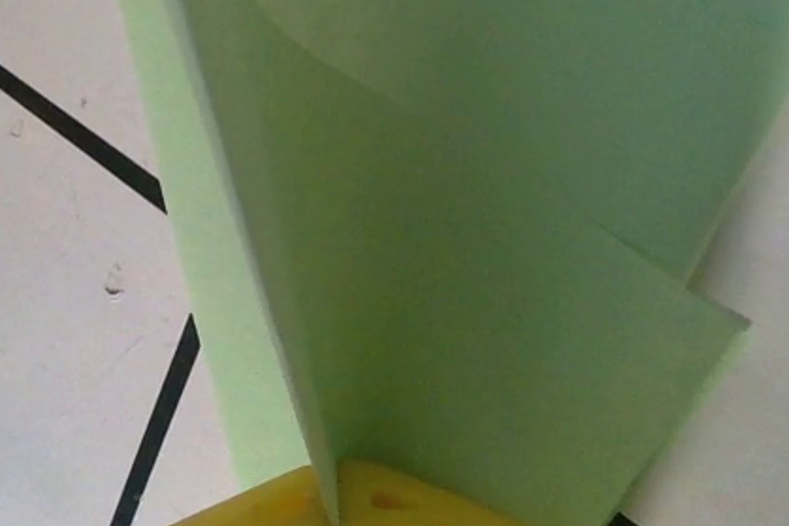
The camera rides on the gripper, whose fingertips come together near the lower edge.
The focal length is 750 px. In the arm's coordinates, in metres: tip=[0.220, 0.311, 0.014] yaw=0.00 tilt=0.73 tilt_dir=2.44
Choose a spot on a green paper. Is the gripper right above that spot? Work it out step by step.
Green paper: pixel (473, 32)
Where the gripper would land: (351, 495)
Error right in the picture ≈ 0.019 m
Error up in the picture ≈ 0.056 m
Picture right, in the arm's axes = (cos(yaw), sin(yaw)) = (cos(0.00), sin(0.00)) = (1.000, 0.000)
Picture up, in the arm's axes = (-sin(yaw), cos(yaw)) = (0.000, 1.000)
Move = error right × picture right + error up × picture up = 0.019 × (1.000, 0.000) + 0.056 × (0.000, 1.000) = (0.019, 0.056) m
New position = tip + move = (0.220, 0.311) + (0.019, 0.056) = (0.239, 0.367) m
Length of the move = √(0.019² + 0.056²) = 0.059 m
Lined up (within 0.02 m)? 0.059 ≥ 0.02, so no
